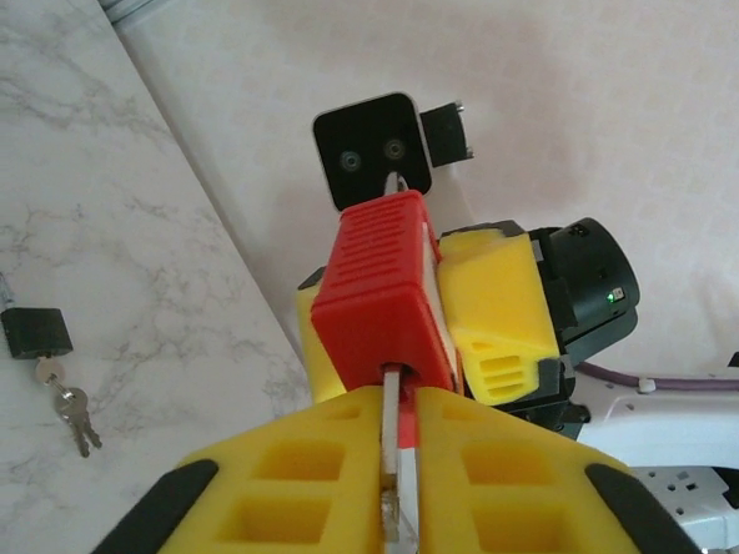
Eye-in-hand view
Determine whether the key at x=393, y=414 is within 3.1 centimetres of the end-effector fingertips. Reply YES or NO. YES
